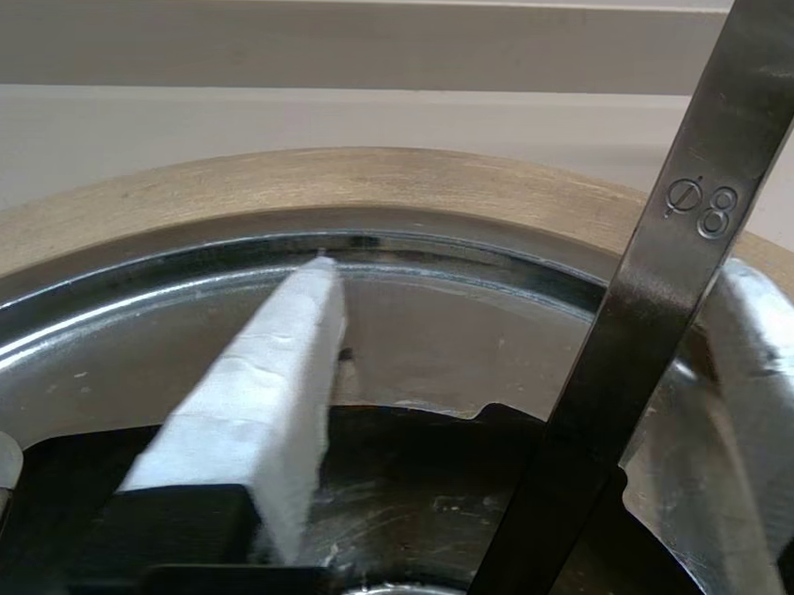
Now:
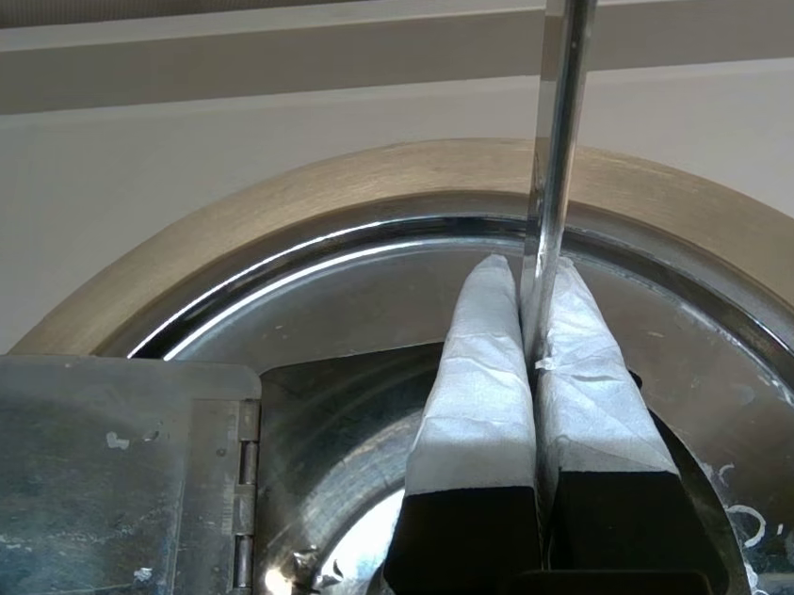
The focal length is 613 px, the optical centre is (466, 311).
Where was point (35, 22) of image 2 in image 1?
out of view
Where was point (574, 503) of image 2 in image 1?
on the gripper
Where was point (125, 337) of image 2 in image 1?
out of view
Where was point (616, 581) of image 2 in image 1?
on the gripper
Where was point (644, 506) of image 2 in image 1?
on the gripper
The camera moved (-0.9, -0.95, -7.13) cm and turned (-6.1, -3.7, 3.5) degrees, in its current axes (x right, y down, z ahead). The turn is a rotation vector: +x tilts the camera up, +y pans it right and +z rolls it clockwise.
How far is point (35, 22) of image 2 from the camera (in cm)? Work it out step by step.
Same point in image 1: out of view, so can't triangulate
Depth by eye ≈ 24.7 cm
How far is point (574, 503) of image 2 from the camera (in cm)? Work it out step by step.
Same point in image 1: it moves with the camera, so can't triangulate
Depth by eye ≈ 7.5 cm
